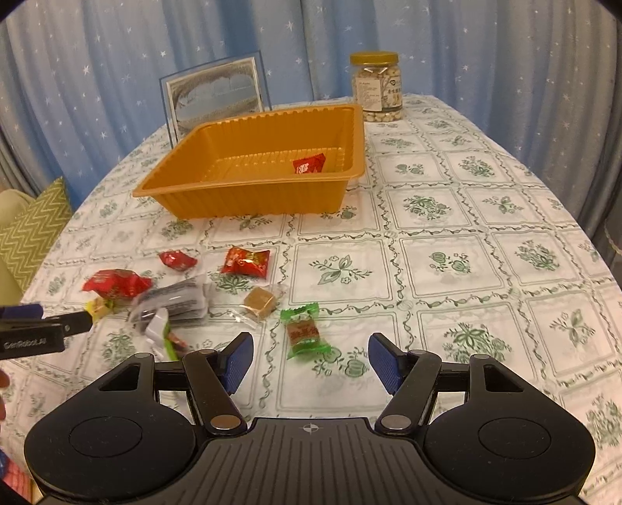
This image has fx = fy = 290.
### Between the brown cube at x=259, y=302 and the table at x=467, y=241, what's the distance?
20cm

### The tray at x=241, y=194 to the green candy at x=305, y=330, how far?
17cm

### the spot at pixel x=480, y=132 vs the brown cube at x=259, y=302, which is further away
the spot at pixel x=480, y=132

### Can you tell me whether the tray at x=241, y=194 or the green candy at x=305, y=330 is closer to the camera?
the green candy

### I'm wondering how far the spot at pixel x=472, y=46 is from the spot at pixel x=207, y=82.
75cm

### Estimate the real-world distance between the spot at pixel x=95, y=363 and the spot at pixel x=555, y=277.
44cm

